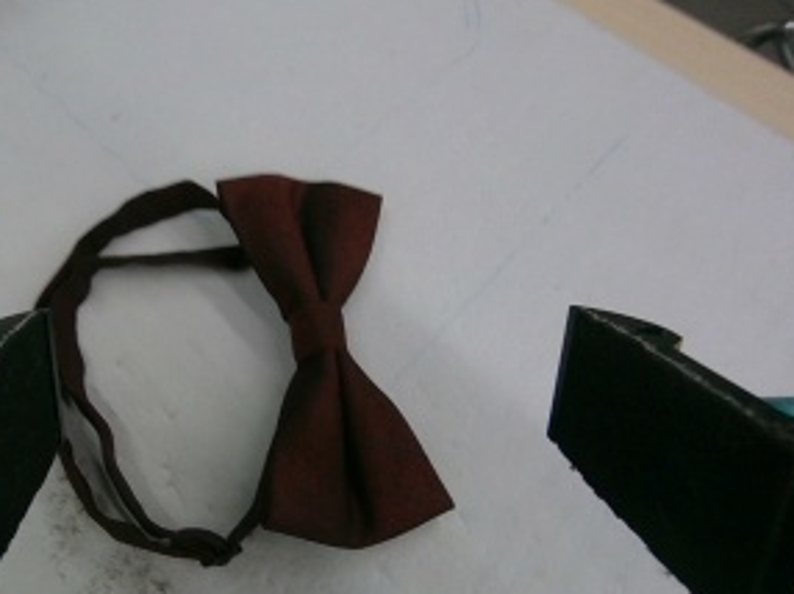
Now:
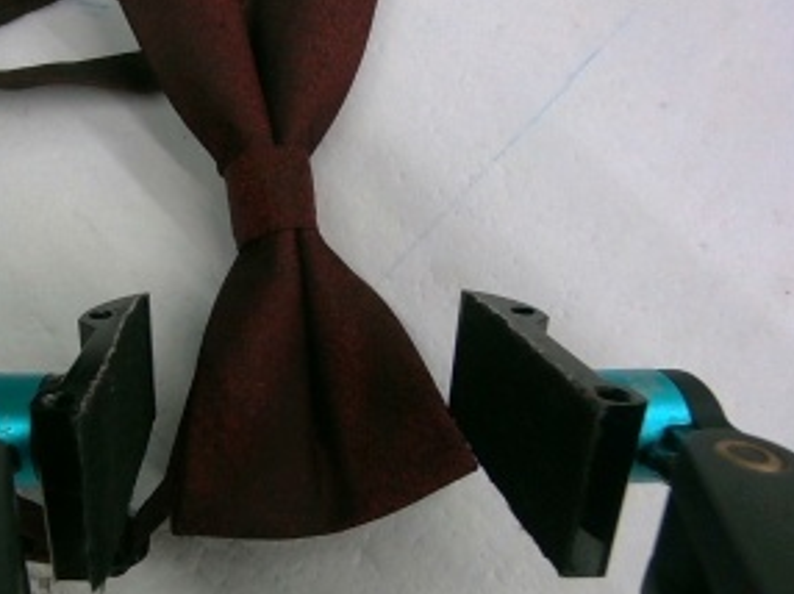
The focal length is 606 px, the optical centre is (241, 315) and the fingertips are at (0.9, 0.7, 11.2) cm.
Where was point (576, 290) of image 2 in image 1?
[511, 399]
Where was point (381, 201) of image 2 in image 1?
[385, 339]
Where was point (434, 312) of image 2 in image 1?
[422, 408]
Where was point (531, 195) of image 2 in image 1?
[479, 338]
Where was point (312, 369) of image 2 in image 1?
[347, 434]
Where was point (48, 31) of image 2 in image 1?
[174, 232]
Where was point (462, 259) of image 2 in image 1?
[437, 377]
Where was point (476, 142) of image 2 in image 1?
[443, 305]
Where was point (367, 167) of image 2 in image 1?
[377, 319]
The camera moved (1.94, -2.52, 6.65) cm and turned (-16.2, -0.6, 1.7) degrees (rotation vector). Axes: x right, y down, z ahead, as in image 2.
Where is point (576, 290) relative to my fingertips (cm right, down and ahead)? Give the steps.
Match in image 1: (511, 399)
Lens distortion: small
Without the rotation = (511, 399) rotated by (16.2, 0.6, -1.7) degrees = (519, 218)
Parallax in y = 218 − 290 = -72 px
Pixels from centre = 218 − 315 = -97 px
Depth = (focal length × move down − pixels from centre × move ahead) ÷ parallax = (606 × (-2.52) − (-97) × 6.65) ÷ (-72) = (-1527.12 − (-645.05)) ÷ (-72) = -882.07 ÷ (-72) = 12.3 cm
Right of the camera = (x − centre x) × depth ÷ focal length = (576 − 241) × 12.3 ÷ 606 = 6.8 cm
Down from the camera = (y − centre y) × depth ÷ focal length = (290 − 315) × 12.3 ÷ 606 = -0.5 cm
Offset = (right, down, depth) − fingertips = (6.8, -0.5, 12.3) − (0.9, 0.7, 11.2) = (5.9, -1.2, 1.1) cm
Between the fingers? no
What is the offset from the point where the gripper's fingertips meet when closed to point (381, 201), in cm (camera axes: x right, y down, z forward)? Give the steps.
Match in image 1: (385, 339)
Lens distortion: small
Without the rotation = (385, 339) rotated by (16.2, 0.6, -1.7) degrees = (394, 160)
Parallax in y = 160 − 201 = -41 px
Pixels from centre = 160 − 315 = -155 px
Depth = (focal length × move down − pixels from centre × move ahead) ÷ parallax = (606 × (-2.52) − (-155) × 6.65) ÷ (-41) = (-1527.12 − (-1030.75)) ÷ (-41) = -496.37 ÷ (-41) = 12.1 cm
Right of the camera = (x − centre x) × depth ÷ focal length = (381 − 241) × 12.1 ÷ 606 = 2.8 cm
Down from the camera = (y − centre y) × depth ÷ focal length = (201 − 315) × 12.1 ÷ 606 = -2.3 cm
Offset = (right, down, depth) − fingertips = (2.8, -2.3, 12.1) − (0.9, 0.7, 11.2) = (1.9, -3.0, 0.9) cm
Between the fingers? no
